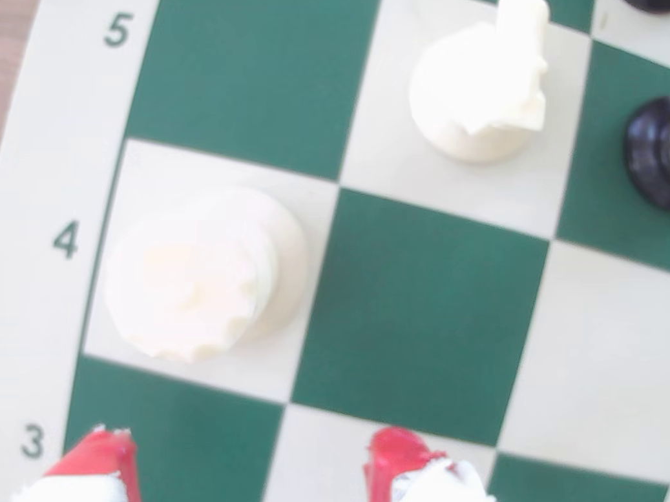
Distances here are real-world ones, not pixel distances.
| distance from pixel (375,242) to pixel (473,21) | 42 mm |
| pixel (446,365) depth (from camera) | 131 mm |
| pixel (331,68) to pixel (184,380) dist | 58 mm |
| estimated depth of pixel (377,135) | 129 mm |
| distance from pixel (446,365) to pixel (343,35) | 58 mm |
